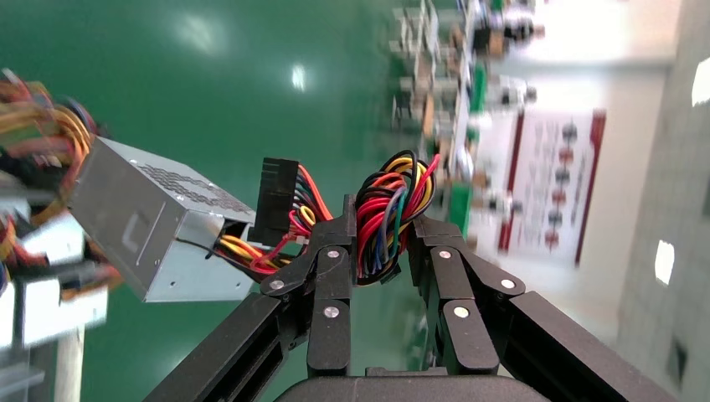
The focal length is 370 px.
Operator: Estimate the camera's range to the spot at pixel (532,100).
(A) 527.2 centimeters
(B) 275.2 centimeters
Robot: A
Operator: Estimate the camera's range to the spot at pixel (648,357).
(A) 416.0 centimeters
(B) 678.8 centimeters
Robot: A
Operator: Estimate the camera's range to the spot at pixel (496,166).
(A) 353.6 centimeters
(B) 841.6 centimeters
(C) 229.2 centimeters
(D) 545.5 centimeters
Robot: D
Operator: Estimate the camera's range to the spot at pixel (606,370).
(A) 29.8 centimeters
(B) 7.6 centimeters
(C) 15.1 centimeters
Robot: B
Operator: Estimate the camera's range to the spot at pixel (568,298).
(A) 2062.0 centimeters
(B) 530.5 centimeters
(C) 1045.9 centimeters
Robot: B
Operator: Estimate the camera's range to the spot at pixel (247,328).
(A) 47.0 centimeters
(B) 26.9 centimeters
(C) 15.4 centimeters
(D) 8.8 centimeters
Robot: D
